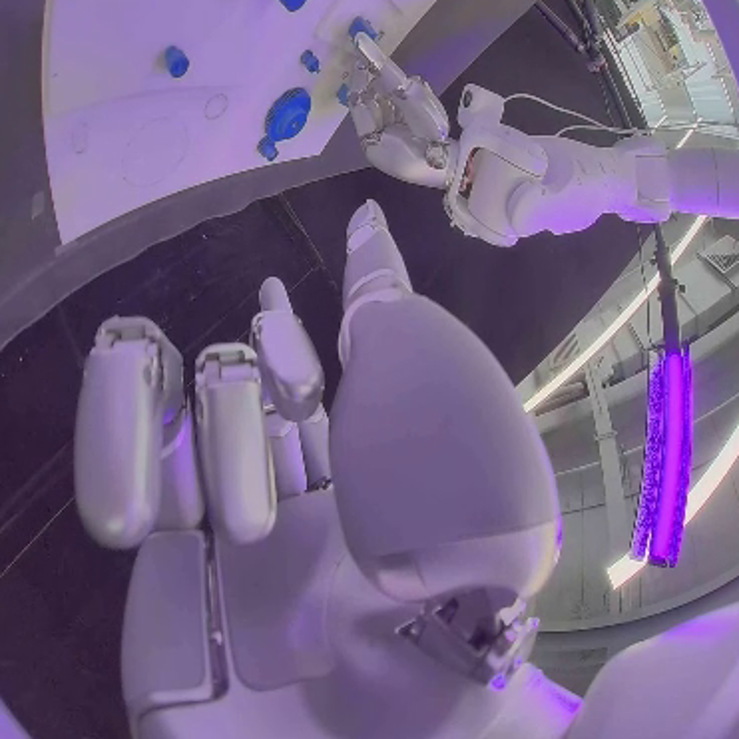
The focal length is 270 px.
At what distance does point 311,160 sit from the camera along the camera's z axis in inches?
15.95

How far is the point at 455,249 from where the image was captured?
0.994 meters

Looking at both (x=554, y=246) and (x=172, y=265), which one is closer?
(x=172, y=265)

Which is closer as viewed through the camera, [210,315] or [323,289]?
[210,315]

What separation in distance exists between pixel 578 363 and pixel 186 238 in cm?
266.4

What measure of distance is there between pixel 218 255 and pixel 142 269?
249 millimetres

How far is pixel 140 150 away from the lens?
133mm

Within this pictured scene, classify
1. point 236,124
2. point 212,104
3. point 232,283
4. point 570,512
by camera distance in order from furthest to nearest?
point 570,512 > point 232,283 > point 236,124 > point 212,104

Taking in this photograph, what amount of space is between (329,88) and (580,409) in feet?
10.421

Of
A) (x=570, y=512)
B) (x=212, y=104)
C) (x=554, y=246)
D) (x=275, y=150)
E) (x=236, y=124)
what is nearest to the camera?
(x=212, y=104)

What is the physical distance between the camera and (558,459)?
2.387 meters

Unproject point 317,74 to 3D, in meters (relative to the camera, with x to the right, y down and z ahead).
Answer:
(-0.056, -0.264, 0.222)

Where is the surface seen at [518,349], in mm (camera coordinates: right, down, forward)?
(702, -60, 1151)

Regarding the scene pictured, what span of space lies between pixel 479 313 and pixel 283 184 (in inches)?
36.92

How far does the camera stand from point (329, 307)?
102.9 centimetres

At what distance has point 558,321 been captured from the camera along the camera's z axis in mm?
1088

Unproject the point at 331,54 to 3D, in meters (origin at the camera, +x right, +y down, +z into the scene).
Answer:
(-0.038, -0.272, 0.206)

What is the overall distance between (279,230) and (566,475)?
10.174 ft

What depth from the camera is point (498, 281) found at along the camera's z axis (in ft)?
3.393

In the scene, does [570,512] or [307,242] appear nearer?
[307,242]

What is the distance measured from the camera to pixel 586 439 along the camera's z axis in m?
2.247

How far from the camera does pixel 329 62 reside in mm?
216

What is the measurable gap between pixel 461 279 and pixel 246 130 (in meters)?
0.973
